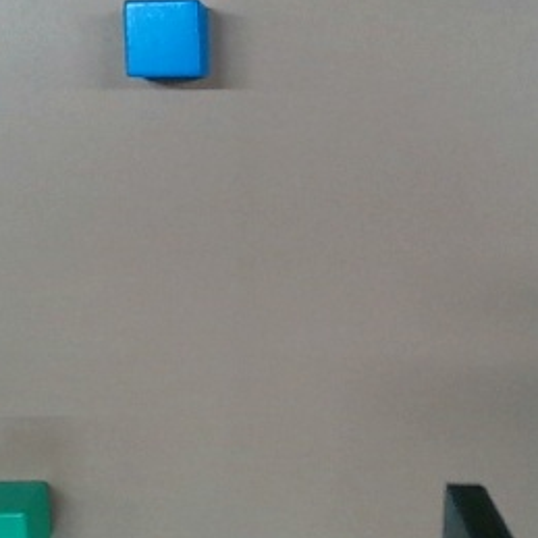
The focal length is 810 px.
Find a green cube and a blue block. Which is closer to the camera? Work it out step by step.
Green cube: at (11, 509), depth ≈ 58.6 cm
Blue block: at (165, 30), depth ≈ 52.1 cm
Comparison: 52.1 < 58.6
Closer to the camera: blue block
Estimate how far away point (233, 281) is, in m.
0.60
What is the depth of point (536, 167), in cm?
57.4
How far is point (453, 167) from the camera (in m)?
0.58
